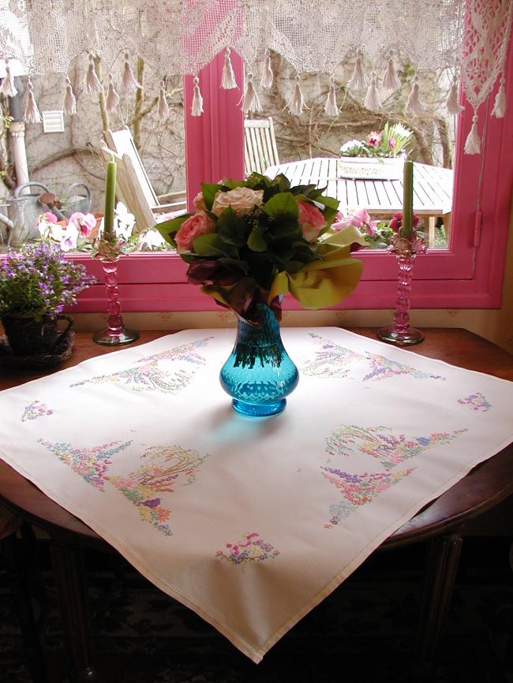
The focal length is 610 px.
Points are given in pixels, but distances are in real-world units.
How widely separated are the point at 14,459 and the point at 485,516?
1.36 meters

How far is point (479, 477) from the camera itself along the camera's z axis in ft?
3.10

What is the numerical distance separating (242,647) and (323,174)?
1.25 metres

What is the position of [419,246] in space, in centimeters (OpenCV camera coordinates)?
(39, -23, 144)

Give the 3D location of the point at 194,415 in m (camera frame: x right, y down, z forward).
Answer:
(-0.12, 0.14, 1.15)

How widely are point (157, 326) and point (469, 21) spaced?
41.2 inches

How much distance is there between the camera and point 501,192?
1562 millimetres

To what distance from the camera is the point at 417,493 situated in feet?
2.97

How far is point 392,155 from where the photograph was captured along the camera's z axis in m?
1.63

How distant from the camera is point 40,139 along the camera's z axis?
1643mm

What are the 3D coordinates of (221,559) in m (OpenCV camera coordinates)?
(-0.05, 0.28, 0.79)

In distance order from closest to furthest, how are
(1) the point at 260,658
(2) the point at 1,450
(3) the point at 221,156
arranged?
(1) the point at 260,658
(2) the point at 1,450
(3) the point at 221,156

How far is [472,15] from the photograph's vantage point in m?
1.29

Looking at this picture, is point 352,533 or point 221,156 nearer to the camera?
point 352,533

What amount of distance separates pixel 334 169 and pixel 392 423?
82 centimetres

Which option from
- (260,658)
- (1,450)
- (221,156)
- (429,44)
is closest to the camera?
(260,658)

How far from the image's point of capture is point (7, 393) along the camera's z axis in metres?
1.23

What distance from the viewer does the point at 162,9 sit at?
1.32m

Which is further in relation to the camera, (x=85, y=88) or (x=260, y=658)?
(x=85, y=88)

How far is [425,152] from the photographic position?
1612mm

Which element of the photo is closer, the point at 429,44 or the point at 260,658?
the point at 260,658

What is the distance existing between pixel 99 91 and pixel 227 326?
672 millimetres

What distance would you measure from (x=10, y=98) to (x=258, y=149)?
0.66 metres
